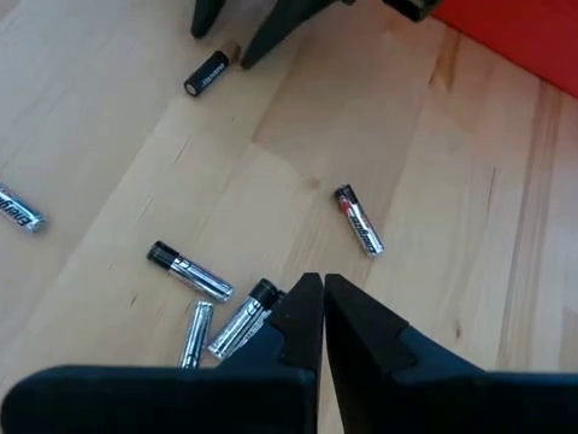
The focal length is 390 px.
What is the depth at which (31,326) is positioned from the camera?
0.158 metres

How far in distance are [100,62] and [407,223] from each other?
195 mm

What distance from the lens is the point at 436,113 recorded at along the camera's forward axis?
27.5cm

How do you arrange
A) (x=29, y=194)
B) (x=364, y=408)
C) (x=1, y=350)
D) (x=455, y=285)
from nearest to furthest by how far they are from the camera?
(x=364, y=408)
(x=1, y=350)
(x=29, y=194)
(x=455, y=285)

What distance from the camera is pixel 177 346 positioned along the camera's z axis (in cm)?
17.4

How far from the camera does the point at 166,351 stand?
0.565 ft

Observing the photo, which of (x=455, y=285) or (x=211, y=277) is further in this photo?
(x=455, y=285)

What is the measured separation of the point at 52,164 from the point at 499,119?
0.972 feet

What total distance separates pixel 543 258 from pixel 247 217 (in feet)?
0.680

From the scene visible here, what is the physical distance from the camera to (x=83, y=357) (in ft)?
0.527

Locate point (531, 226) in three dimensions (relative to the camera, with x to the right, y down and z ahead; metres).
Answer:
(0.168, 0.006, 0.275)

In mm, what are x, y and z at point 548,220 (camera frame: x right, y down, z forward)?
(184, 2, 282)

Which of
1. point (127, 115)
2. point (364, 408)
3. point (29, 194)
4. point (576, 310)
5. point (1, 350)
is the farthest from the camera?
point (576, 310)

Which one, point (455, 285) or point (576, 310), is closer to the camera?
point (455, 285)

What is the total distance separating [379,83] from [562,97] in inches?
7.08

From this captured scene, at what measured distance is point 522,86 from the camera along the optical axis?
1.042 ft

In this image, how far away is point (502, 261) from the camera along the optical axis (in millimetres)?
256

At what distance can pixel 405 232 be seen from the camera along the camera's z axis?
23.7cm

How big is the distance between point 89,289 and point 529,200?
285mm

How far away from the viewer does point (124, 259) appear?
0.583 feet

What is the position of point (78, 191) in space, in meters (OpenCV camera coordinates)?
(-0.099, -0.012, 0.180)

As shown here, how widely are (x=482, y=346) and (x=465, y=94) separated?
0.582 ft

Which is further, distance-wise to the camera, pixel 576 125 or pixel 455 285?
pixel 576 125
